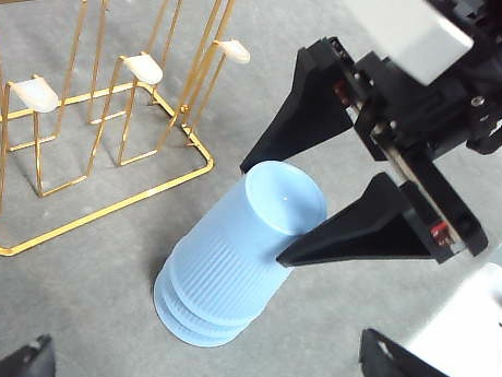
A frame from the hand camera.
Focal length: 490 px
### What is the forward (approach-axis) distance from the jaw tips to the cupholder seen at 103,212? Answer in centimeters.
31.3 centimeters along the approach axis.

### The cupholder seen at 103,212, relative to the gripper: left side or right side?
Left, as far as I can tell.

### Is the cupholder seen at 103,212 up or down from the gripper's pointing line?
You'd move down.

